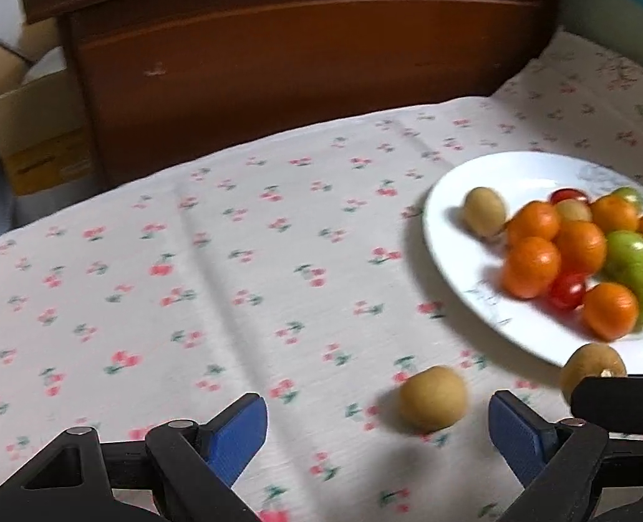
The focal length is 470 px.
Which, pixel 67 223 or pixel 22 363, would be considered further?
pixel 67 223

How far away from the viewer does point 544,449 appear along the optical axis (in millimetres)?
95

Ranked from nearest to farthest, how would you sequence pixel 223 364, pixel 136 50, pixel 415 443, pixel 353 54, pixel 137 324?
1. pixel 415 443
2. pixel 223 364
3. pixel 137 324
4. pixel 136 50
5. pixel 353 54

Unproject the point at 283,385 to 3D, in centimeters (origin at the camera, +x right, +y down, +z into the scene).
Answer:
(-1.8, 5.6, 20.4)

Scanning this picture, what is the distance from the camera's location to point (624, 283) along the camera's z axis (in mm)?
213

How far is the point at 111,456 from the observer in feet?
0.277

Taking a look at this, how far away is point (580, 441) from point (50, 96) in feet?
1.761

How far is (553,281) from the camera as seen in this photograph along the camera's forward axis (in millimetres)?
220

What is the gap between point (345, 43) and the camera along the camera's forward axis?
0.367 meters

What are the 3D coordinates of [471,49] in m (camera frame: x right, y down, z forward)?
(0.138, -0.207, 0.400)

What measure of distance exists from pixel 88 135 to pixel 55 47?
1.376 feet

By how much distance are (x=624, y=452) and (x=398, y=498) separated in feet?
0.356

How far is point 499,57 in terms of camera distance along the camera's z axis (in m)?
0.412

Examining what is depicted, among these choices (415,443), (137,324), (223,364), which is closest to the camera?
(415,443)

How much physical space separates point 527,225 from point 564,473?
19.3 centimetres

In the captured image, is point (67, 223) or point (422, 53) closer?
point (67, 223)

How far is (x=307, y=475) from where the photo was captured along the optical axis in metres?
0.171

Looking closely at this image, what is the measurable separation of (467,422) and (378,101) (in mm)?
318

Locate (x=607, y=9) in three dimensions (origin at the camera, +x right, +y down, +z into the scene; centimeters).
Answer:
(26.1, -24.7, 33.4)

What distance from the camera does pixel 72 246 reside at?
280 millimetres

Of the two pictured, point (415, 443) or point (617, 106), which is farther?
point (617, 106)

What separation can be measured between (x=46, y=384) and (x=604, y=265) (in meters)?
0.313

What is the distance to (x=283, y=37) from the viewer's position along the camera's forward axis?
350 millimetres
